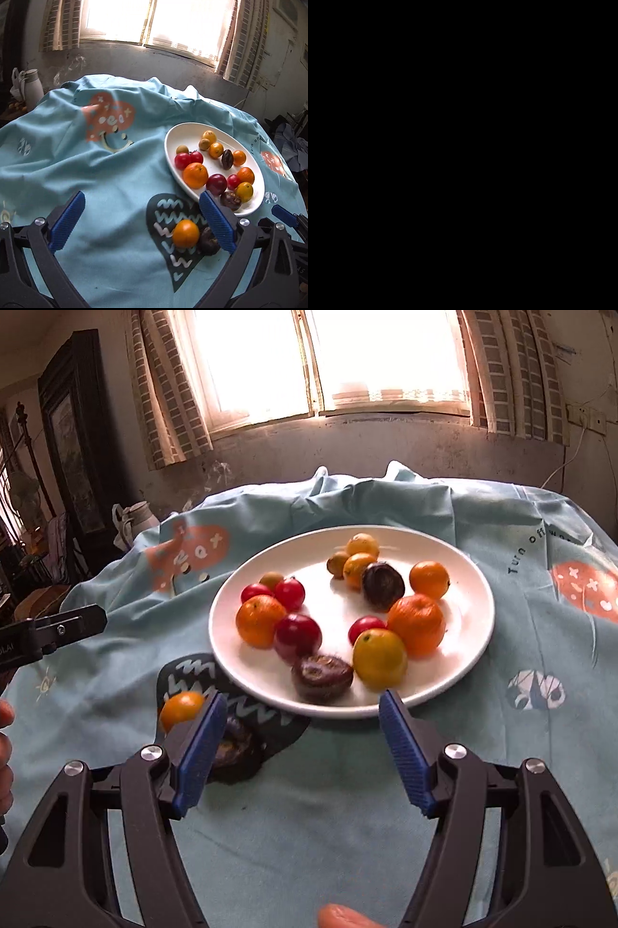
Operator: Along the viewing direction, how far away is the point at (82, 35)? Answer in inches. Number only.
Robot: 27.8
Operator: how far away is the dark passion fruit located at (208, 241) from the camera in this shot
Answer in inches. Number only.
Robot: 6.4
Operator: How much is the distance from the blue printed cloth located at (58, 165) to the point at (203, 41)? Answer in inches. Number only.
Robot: 43.3
